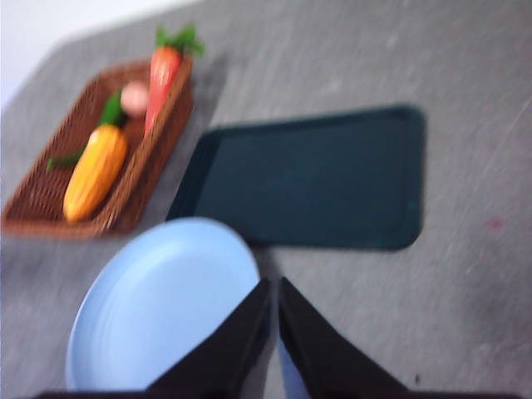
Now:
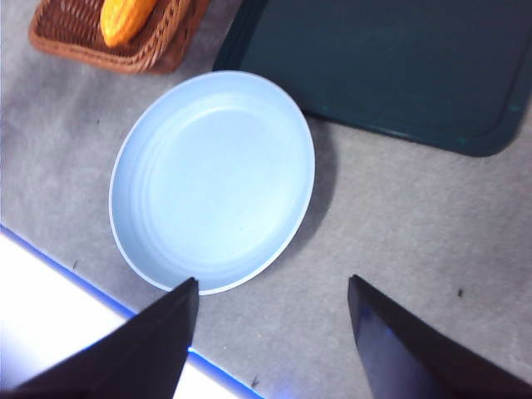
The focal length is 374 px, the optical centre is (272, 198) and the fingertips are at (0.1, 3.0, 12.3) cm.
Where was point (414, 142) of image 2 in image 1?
[343, 248]
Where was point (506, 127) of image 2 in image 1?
[411, 222]
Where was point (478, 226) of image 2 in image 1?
[414, 311]
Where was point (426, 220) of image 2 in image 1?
[369, 316]
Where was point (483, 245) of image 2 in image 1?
[424, 328]
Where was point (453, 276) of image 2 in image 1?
[406, 364]
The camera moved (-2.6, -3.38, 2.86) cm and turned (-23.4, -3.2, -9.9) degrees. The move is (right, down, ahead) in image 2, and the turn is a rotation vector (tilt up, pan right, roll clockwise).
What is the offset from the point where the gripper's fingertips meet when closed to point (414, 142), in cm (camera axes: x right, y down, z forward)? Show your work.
In image 1: (343, 248)
Lens distortion: small
With the camera's turn undone = (343, 248) rotated by (23.4, 3.2, 9.9) degrees = (371, 107)
Disparity in x = 371 - 414 = -43 px
Pixels from centre = 371 - 272 = 99 px
Depth = (focal length · move right - pixels from centre · move ahead) / disparity = (374 · (-2.6) - 99 · 2.86) / (-43) = (-972.4 - 283.14) / (-43) = -1255.54 / (-43) = 29.2 cm
Right of the camera ≈ 11.0 cm
Down from the camera ≈ -4.3 cm
From the fingertips = (right, down, depth) - fingertips = (11.0, -4.3, 29.2) - (0.1, 3.0, 12.3) = (10.9, -7.3, 16.9) cm
Would the fingertips close on that exact spot? no
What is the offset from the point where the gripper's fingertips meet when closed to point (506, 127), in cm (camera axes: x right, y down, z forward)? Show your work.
In image 1: (411, 222)
Lens distortion: small
With the camera's turn undone = (411, 222) rotated by (23.4, 3.2, 9.9) degrees = (450, 92)
Disparity in x = 450 - 506 = -56 px
Pixels from centre = 450 - 272 = 178 px
Depth = (focal length · move right - pixels from centre · move ahead) / disparity = (374 · (-2.6) - 178 · 2.86) / (-56) = (-972.4 - 509.08) / (-56) = -1481.48 / (-56) = 26.5 cm
Right of the camera = (x - centre x) · depth / focal length = (506 - 272) · 26.5 / 374 = 16.6 cm
Down from the camera = (y - centre y) · depth / focal length = (127 - 198) · 26.5 / 374 = -5.0 cm
From the fingertips = (right, down, depth) - fingertips = (16.6, -5.0, 26.5) - (0.1, 3.0, 12.3) = (16.5, -8.0, 14.2) cm
Would the fingertips close on that exact spot? no
